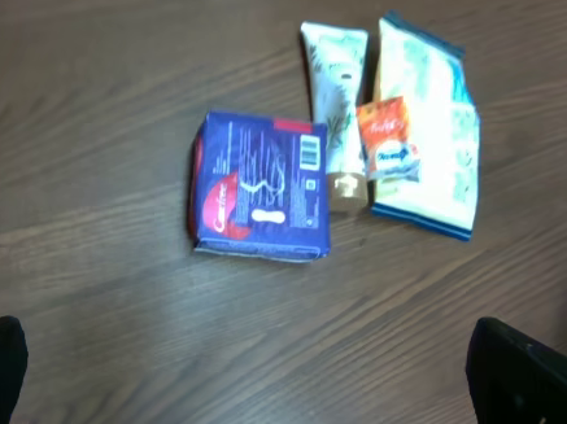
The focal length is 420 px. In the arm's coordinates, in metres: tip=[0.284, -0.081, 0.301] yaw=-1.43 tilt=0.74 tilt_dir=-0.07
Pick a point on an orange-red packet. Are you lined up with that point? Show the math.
Orange-red packet: pixel (383, 117)
Where the gripper would land if it went straight down: (174, 312)
Error right in the picture ≈ 0.186 m
Error up in the picture ≈ 0.183 m
Picture right, in the arm's axes = (cos(yaw), sin(yaw)) = (cos(-1.43), sin(-1.43)) = (0.140, -0.990)
Picture up, in the arm's axes = (-sin(yaw), cos(yaw)) = (0.990, 0.140)
Move = error right · picture right + error up · picture up = 0.186 · (0.140, -0.990) + 0.183 · (0.990, 0.140) = (0.207, -0.159) m
New position = tip + move = (0.284, -0.081) + (0.207, -0.159) = (0.491, -0.240) m
Distance to move = √(0.207² + (-0.159)²) = 0.261 m
Lined up (within 0.02 m)? 0.261 ≥ 0.02, so no
